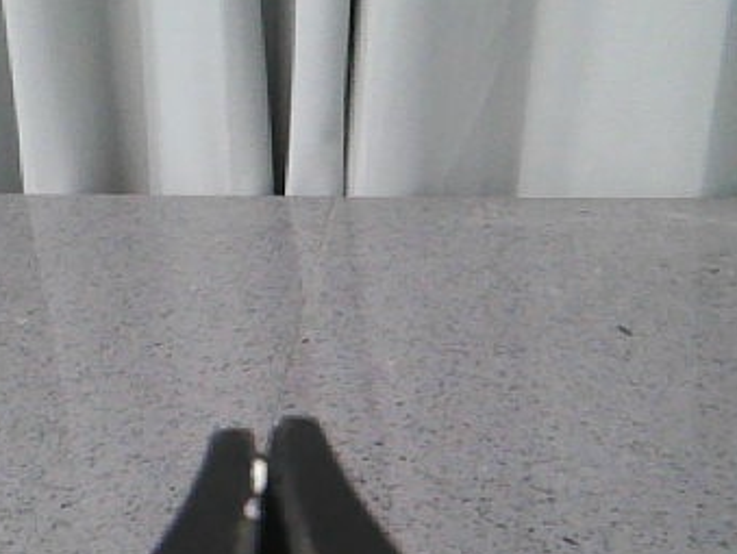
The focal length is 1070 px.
Q: How far into the scene is the spot at pixel column 592, row 244, counting from the camera, in cm?
A: 67
Q: i need the depth for the spot at pixel column 503, row 522
Use cm.
A: 43
Q: Please tell me the depth of the spot at pixel column 116, row 55 as seen from the camera. Use cm.
A: 75
Q: Depth check: is the spot at pixel column 438, row 253 in front of the spot at pixel column 90, row 109 from the camera's point of view?
A: yes
Q: How far does the camera sit from the spot at pixel column 96, row 22, in cm?
A: 74
Q: From this vantage point, how far off is the spot at pixel column 66, row 450, in cm?
A: 47
Q: Please determine how far apart the spot at pixel column 66, row 450 and the spot at pixel column 116, row 55 are. Use cm.
A: 37
